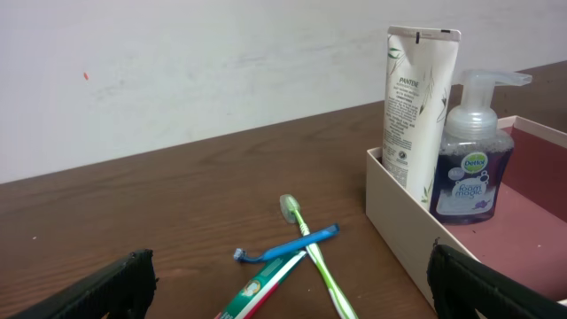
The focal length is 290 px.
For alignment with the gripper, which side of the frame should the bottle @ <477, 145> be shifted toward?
left
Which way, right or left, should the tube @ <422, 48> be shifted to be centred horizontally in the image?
left
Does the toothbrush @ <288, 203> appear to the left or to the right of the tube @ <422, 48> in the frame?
left
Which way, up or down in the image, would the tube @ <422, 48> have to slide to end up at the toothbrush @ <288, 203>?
down
